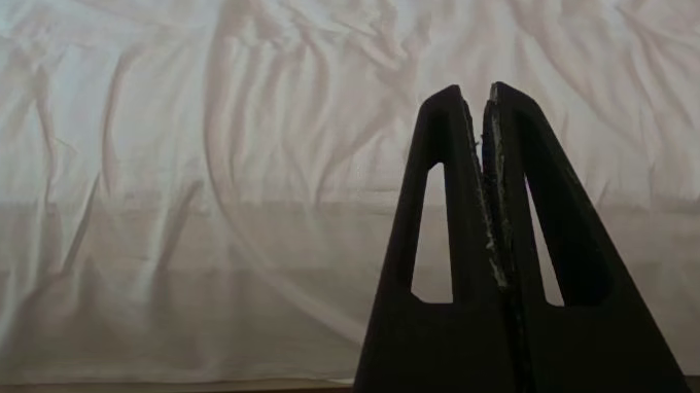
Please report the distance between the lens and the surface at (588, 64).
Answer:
50.7 centimeters.
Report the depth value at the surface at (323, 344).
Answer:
I'd estimate 56.8 centimeters.
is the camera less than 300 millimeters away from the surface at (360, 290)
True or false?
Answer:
False.
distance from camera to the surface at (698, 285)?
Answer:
49.4 centimeters or so.
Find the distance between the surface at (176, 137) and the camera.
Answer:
51.5 centimeters or so.
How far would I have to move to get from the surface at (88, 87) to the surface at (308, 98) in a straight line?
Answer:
About 18.2 centimeters, straight-line.
